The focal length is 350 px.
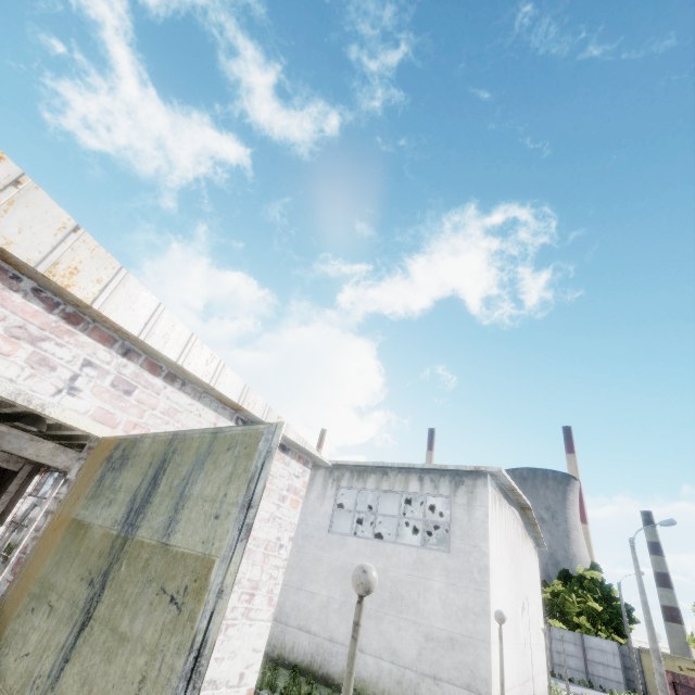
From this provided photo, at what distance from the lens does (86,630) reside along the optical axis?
6.70ft

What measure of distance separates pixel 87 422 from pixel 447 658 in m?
13.7

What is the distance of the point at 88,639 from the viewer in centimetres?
199

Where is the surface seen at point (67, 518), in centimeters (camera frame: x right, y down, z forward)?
(-241, 148, 300)

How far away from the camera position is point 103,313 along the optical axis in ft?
11.8

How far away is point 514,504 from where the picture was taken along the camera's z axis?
61.4 feet

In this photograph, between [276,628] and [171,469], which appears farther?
[276,628]

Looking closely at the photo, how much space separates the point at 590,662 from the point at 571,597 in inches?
315

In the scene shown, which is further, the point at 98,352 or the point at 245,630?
the point at 245,630

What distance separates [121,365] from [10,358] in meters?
0.93

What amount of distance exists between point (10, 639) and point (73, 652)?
3.15 feet

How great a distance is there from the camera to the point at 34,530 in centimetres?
331

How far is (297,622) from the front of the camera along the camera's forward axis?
1436 centimetres

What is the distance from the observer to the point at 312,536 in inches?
638

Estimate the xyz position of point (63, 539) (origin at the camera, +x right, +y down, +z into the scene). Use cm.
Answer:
(-232, 156, 283)

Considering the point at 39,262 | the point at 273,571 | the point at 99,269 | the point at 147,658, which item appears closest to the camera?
the point at 147,658

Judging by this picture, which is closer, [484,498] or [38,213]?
[38,213]

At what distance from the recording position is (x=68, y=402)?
3.46 metres

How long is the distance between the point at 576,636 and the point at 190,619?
1844 inches

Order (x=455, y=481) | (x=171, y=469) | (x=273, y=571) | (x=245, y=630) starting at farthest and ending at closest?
(x=455, y=481), (x=273, y=571), (x=245, y=630), (x=171, y=469)

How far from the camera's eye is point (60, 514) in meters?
3.13

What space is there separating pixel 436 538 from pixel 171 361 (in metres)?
30.1

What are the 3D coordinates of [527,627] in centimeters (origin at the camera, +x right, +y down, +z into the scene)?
(888, 1382, 1717)
